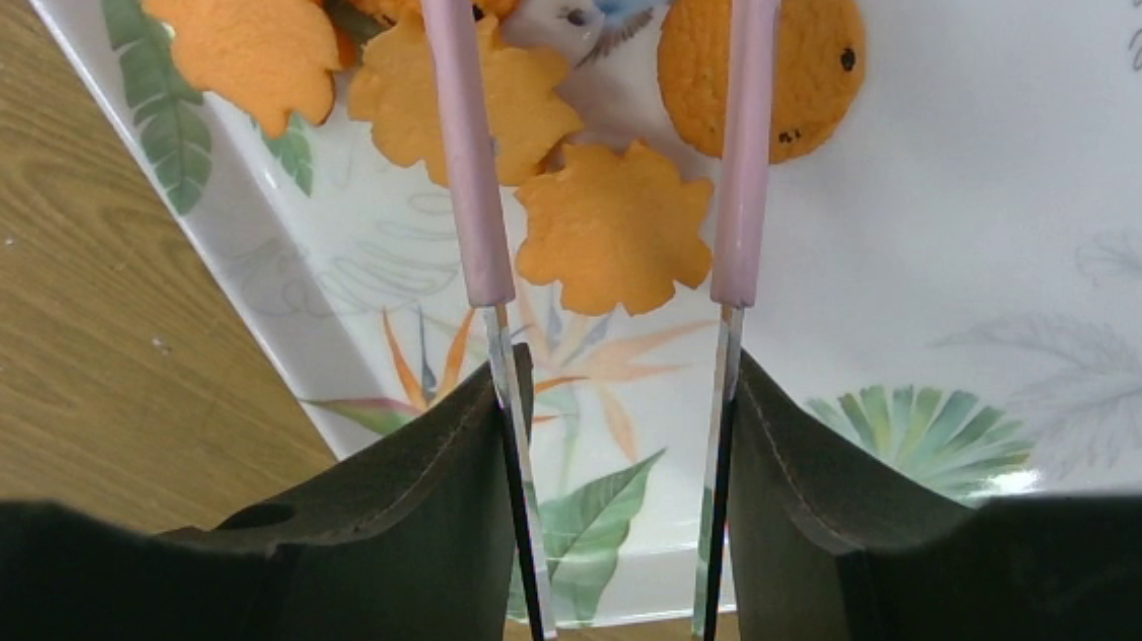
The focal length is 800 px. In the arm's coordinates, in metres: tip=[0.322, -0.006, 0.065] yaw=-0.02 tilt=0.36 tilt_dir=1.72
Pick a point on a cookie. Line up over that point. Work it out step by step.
Cookie: at (822, 29)
Going straight down, the gripper lands at: (635, 277)
Error right in the image ≈ 0.037 m
Error up in the image ≈ 0.054 m
Image right, in the arm's axes = (cos(yaw), sin(yaw)) = (cos(-0.02), sin(-0.02)) = (1.000, -0.020)
Image up, in the arm's axes = (-sin(yaw), cos(yaw)) = (0.020, 1.000)
Move = error right × image right + error up × image up = 0.037 × (1.000, -0.020) + 0.054 × (0.020, 1.000) = (0.038, 0.053) m
New position = tip + move = (0.322, -0.006) + (0.038, 0.053) = (0.360, 0.047) m
Distance to move = √(0.038² + 0.053²) = 0.065 m
Lined up before moving (within 0.02 m)? 0.065 ≥ 0.02, so no
